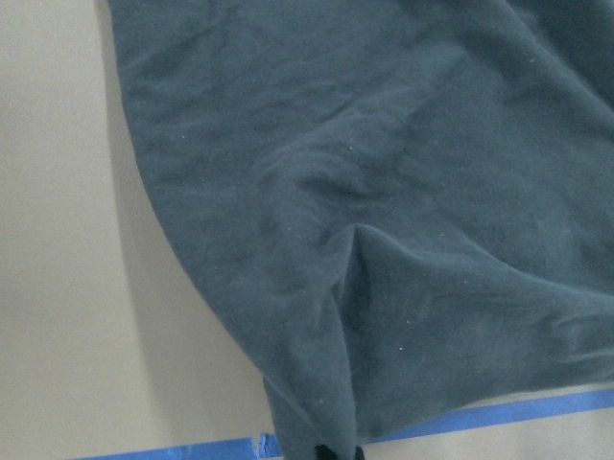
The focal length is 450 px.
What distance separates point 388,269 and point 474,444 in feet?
0.340

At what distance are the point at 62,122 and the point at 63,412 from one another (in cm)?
12.0

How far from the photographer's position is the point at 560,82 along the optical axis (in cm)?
24.0

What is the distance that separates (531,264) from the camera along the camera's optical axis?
0.732ft

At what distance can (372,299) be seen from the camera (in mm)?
195

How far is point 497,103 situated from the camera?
9.40 inches

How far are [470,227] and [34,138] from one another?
0.202 meters

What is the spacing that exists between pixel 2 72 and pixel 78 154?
1.78 inches

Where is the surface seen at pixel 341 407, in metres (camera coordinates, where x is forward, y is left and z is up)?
(0.162, -0.012, -0.063)

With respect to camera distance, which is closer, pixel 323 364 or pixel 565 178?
pixel 323 364

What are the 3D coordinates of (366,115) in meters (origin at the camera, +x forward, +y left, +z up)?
(0.217, -0.028, 0.057)

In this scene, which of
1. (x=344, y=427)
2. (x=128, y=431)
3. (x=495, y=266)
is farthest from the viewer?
(x=495, y=266)

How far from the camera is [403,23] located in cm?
23.2

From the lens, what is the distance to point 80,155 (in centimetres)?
18.9

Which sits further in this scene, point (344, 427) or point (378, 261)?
point (378, 261)

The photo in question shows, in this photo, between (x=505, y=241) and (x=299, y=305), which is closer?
(x=299, y=305)

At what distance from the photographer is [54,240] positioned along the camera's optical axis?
0.603ft

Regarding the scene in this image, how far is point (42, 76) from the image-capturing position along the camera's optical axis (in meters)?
0.188

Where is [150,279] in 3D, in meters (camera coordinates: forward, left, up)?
(0.191, 0.067, -0.020)

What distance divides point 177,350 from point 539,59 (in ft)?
0.772

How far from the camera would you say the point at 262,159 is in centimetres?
20.5

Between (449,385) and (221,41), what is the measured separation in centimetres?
19.2

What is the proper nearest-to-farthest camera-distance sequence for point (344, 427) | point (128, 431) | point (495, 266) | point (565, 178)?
point (344, 427) → point (128, 431) → point (495, 266) → point (565, 178)
